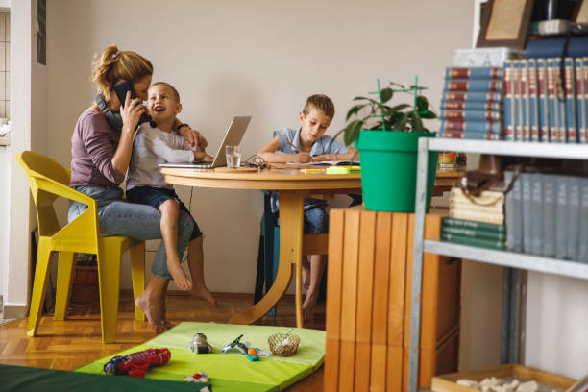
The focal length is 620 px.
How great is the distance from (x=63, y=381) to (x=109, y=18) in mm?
2315

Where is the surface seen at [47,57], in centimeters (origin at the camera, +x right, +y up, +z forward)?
(-144, 81, 362)

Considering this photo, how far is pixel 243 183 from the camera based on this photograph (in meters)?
2.55

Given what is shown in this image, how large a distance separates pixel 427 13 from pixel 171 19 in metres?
1.52

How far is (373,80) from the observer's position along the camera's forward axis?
3.71m

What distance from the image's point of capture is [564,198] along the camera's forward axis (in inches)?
57.1

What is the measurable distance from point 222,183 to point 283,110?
1266 mm

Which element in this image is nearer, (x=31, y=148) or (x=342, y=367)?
(x=342, y=367)

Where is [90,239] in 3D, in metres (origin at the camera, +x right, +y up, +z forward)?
(-0.91, -0.20, 2.77)

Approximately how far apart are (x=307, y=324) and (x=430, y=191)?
5.02 ft

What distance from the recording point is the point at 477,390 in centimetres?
161

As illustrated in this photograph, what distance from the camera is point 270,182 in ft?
8.36

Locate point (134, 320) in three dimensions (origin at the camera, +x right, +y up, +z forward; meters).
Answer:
(-0.81, -0.63, 3.14)

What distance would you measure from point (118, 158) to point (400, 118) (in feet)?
5.09

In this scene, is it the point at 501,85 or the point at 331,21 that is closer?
the point at 501,85

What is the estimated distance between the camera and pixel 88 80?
370 centimetres

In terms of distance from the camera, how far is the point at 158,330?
2865 mm

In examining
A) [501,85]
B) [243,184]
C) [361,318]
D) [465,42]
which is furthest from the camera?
[465,42]

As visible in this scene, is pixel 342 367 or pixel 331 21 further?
pixel 331 21

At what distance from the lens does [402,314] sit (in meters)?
1.75

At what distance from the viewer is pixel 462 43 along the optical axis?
3643 millimetres

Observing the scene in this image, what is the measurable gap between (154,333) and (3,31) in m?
2.08

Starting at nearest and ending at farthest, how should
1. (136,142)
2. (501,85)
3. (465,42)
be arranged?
(501,85)
(136,142)
(465,42)
